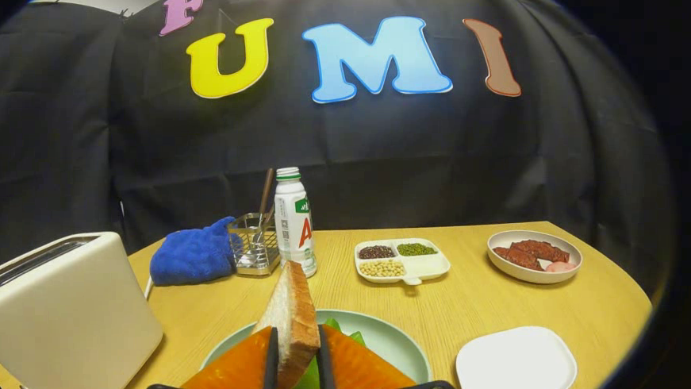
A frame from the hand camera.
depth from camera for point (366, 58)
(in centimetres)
58.9 centimetres.
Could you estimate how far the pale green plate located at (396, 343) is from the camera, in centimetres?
21.6 centimetres.
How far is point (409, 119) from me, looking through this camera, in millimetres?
609 millimetres.
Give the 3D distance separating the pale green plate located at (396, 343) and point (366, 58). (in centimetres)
68.2 centimetres.
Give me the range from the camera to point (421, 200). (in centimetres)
64.7 centimetres.
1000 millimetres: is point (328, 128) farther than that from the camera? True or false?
False.
